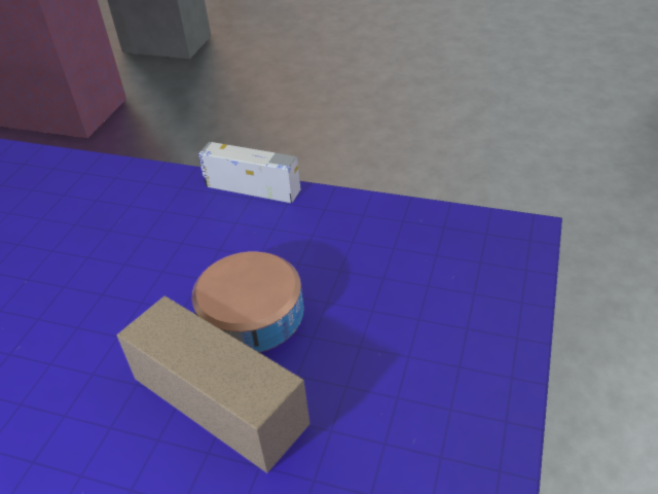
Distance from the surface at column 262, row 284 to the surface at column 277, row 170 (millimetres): 146 millimeters
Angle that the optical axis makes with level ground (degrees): 43 degrees
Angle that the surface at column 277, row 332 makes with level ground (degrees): 90 degrees
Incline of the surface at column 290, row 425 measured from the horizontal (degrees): 90 degrees
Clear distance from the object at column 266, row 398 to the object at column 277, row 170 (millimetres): 183 millimeters
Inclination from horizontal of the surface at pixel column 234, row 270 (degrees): 0 degrees
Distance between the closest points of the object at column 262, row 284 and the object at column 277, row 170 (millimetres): 102 millimeters
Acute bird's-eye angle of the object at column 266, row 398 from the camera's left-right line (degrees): 37 degrees
